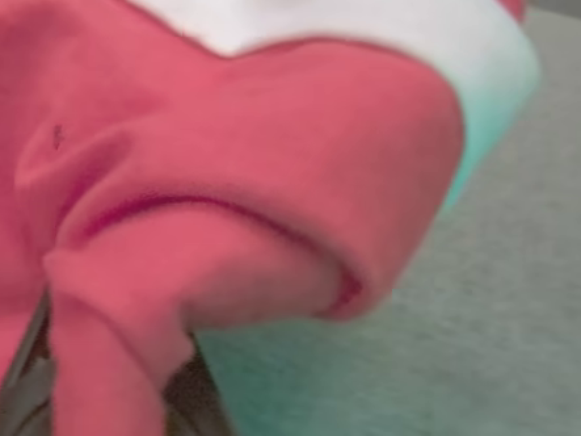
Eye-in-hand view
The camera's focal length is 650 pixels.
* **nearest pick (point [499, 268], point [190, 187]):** point [190, 187]
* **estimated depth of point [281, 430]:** 128 mm
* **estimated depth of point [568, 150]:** 203 mm
